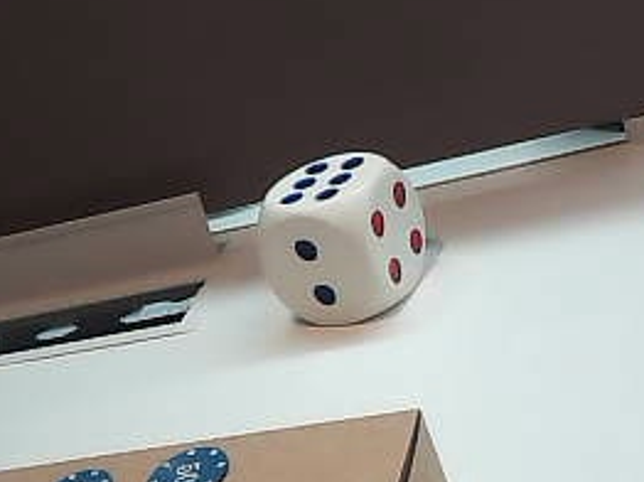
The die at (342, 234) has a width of 106 mm.
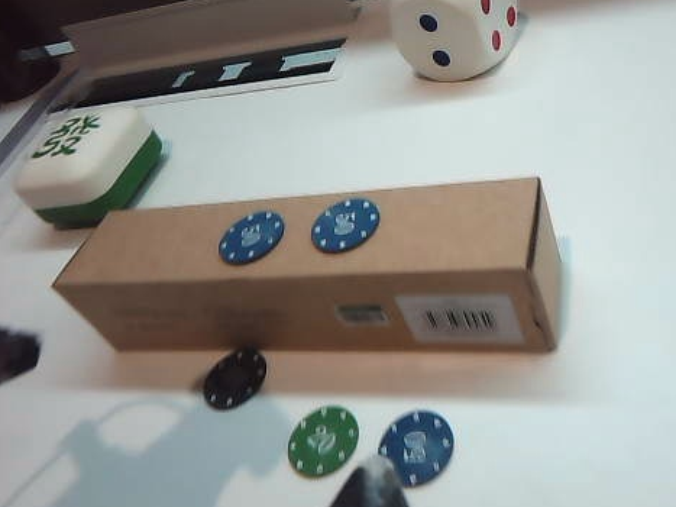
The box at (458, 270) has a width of 89 mm.
